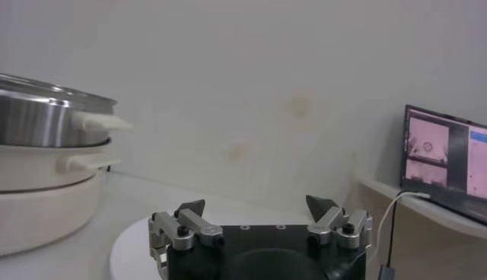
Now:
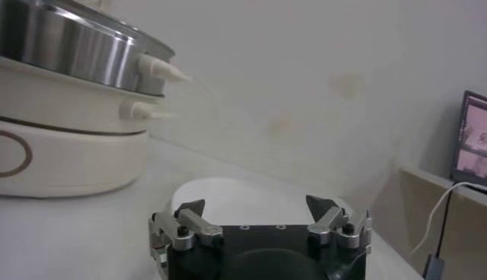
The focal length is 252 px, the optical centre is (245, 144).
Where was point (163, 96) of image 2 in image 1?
[109, 142]
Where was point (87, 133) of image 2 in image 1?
[29, 191]
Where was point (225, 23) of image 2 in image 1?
[180, 59]
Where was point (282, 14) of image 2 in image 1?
[232, 47]
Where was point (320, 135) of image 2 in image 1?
[280, 156]
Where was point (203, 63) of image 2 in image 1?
[162, 97]
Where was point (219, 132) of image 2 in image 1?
[182, 160]
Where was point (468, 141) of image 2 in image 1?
[413, 151]
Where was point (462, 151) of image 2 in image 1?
[408, 161]
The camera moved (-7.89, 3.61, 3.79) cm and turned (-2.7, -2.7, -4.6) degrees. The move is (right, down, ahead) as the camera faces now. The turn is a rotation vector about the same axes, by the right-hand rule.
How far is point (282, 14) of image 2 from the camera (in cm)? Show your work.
Match in image 1: (232, 47)
Lens distortion: small
Without the rotation = (232, 47) rotated by (2.7, 2.7, 4.6) degrees = (252, 33)
Parallax in x = 252 - 282 = -30 px
Pixels from centre = 252 - 245 = 7 px
Depth = (focal length · move right - pixels from centre · move ahead) / parallax = (252 · (-7.89) - 7 · 3.79) / (-30) = (-1988.28 - 26.53) / (-30) = -2014.81 / (-30) = 67.2 cm
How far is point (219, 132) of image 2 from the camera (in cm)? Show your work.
Match in image 1: (182, 160)
Lens distortion: small
Without the rotation = (182, 160) rotated by (2.7, 2.7, 4.6) degrees = (194, 143)
Parallax in x = 194 - 219 = -25 px
Pixels from centre = 194 - 245 = -51 px
Depth = (focal length · move right - pixels from centre · move ahead) / parallax = (252 · (-7.89) - (-51) · 3.79) / (-25) = (-1988.28 - (-193.29)) / (-25) = -1794.99 / (-25) = 71.8 cm
